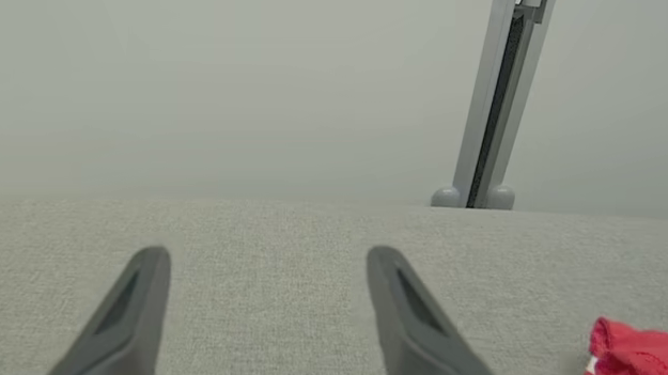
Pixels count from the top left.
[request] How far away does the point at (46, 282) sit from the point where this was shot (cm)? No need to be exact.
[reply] 29
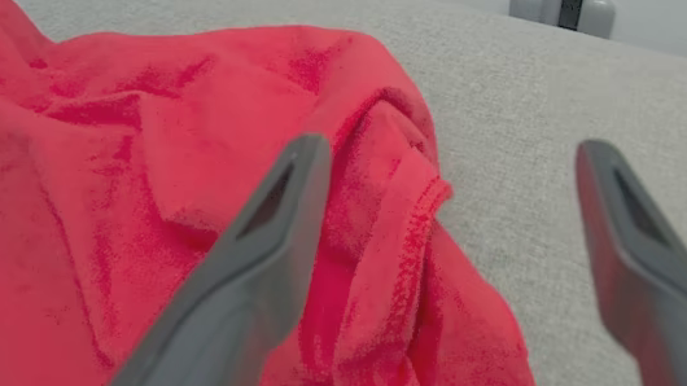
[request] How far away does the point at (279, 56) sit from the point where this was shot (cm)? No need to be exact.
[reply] 29
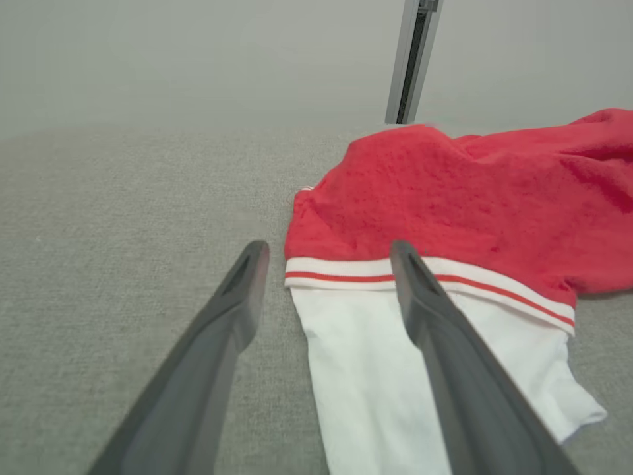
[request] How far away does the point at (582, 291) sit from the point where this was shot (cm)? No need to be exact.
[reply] 18
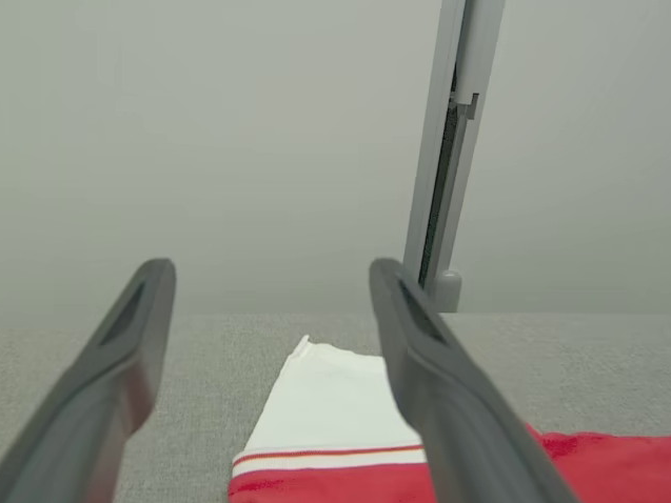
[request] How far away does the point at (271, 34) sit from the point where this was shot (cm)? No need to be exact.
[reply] 63
